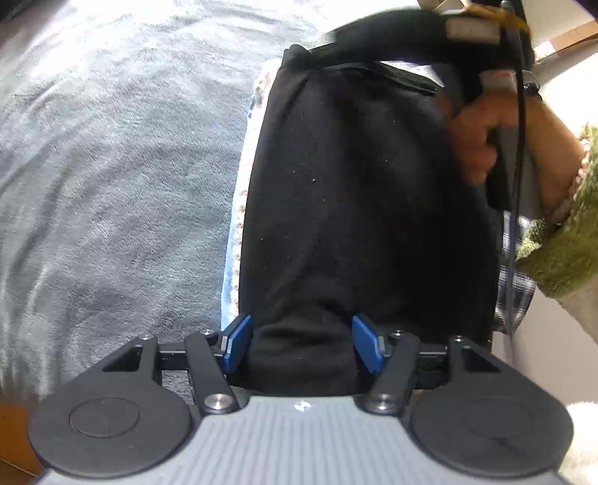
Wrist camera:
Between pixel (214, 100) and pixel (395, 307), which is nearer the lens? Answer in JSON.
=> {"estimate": "pixel (395, 307)"}
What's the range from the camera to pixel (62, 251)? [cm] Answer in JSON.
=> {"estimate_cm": 20.3}
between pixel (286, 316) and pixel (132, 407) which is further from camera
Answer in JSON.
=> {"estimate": "pixel (286, 316)"}
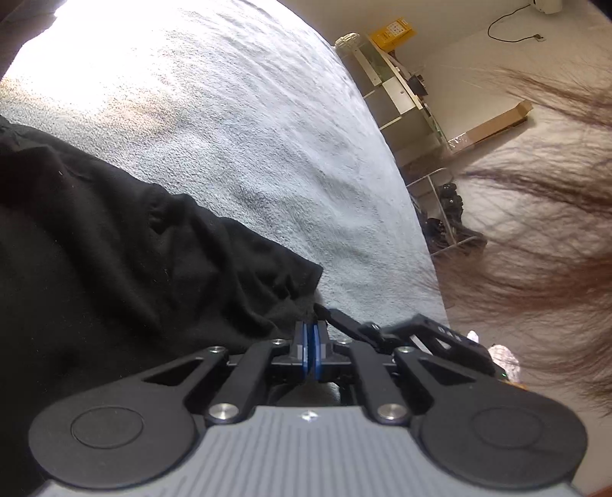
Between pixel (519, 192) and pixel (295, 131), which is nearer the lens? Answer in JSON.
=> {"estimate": "pixel (295, 131)"}
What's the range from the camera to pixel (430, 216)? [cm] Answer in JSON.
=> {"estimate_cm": 143.7}
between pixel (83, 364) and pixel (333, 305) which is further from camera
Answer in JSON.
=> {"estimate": "pixel (333, 305)"}
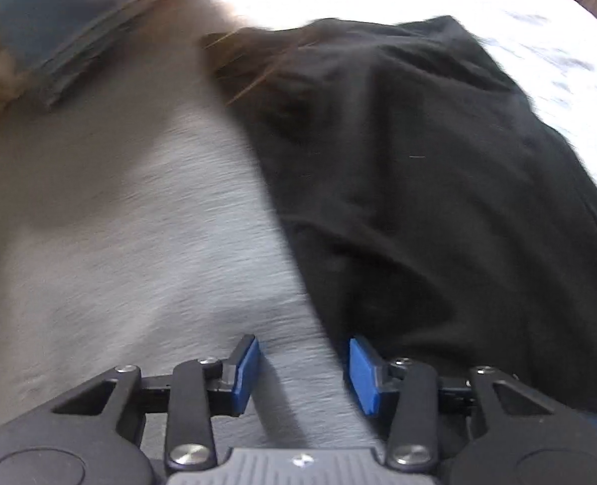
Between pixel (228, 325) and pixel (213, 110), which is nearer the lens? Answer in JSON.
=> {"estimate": "pixel (228, 325)"}
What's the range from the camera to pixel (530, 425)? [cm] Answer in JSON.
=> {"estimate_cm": 6.5}
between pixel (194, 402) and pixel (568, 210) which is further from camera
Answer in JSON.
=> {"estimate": "pixel (568, 210)"}
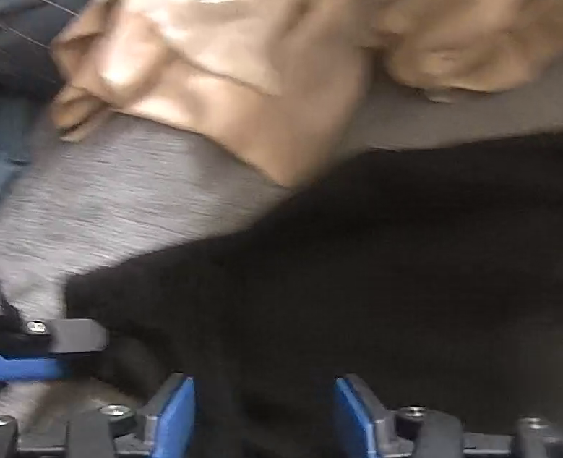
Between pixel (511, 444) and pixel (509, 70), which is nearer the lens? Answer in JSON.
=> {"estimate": "pixel (511, 444)"}
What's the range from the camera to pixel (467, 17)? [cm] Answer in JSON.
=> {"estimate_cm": 22.7}
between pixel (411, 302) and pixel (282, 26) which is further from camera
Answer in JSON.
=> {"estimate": "pixel (282, 26)"}
